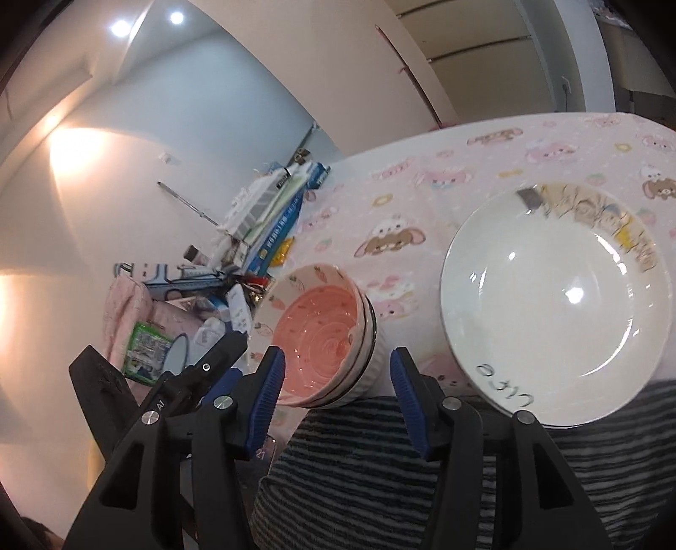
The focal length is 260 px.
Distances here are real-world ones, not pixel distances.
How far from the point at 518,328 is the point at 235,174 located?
275.6 cm

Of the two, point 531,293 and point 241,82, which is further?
point 241,82

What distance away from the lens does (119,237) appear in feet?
4.74

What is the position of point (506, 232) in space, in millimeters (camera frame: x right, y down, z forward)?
(160, -50, 206)

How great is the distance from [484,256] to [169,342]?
45.0cm

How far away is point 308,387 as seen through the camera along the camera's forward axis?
22.1cm

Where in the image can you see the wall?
(76,148)

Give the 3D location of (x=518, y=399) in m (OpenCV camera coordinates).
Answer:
(0.114, 0.072, 0.124)

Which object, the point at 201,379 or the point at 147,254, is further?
the point at 147,254

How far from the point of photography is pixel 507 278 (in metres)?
0.20

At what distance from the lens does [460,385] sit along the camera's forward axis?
0.600 feet

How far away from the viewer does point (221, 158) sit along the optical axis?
7.263ft

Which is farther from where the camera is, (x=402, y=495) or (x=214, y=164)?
(x=214, y=164)

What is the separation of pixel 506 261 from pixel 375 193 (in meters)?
0.24

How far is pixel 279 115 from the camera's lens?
2.84 metres

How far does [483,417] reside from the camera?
0.07 meters

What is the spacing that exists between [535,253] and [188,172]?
8.383 feet

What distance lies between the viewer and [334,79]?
1.22 metres

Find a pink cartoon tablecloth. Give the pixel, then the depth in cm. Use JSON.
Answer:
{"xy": [485, 160], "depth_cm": 28.9}
